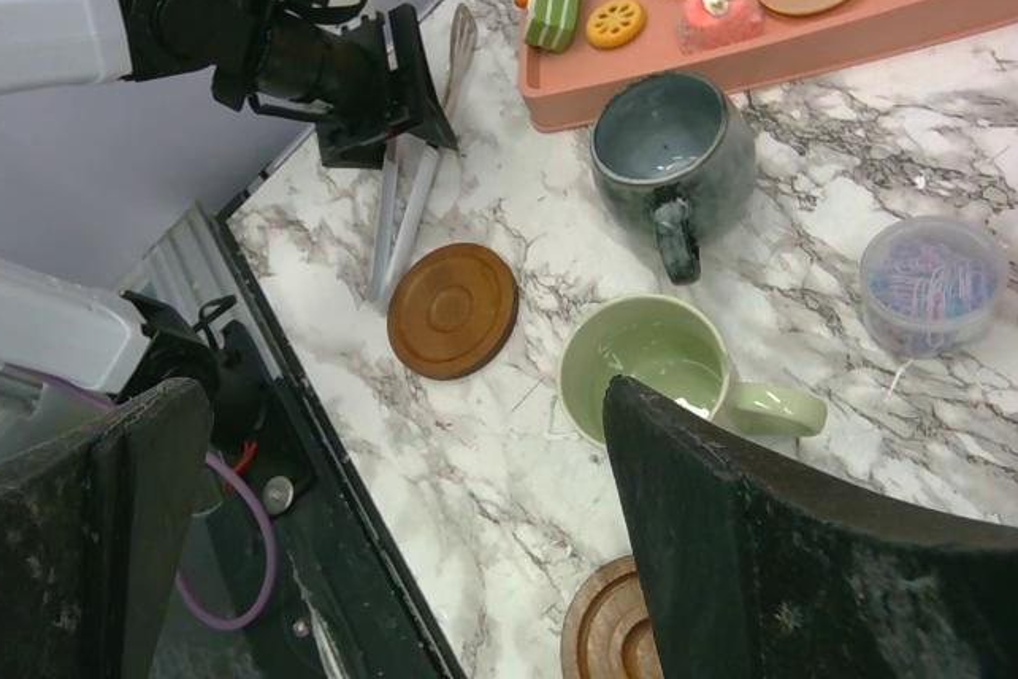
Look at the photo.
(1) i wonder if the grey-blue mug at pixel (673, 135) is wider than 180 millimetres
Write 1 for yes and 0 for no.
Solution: 0
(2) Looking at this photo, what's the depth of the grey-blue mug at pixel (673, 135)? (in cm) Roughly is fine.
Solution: 42 centimetres
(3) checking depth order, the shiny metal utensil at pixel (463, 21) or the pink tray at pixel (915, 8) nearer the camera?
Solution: the pink tray
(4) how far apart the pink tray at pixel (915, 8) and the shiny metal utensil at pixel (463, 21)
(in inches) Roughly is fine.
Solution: 15 inches
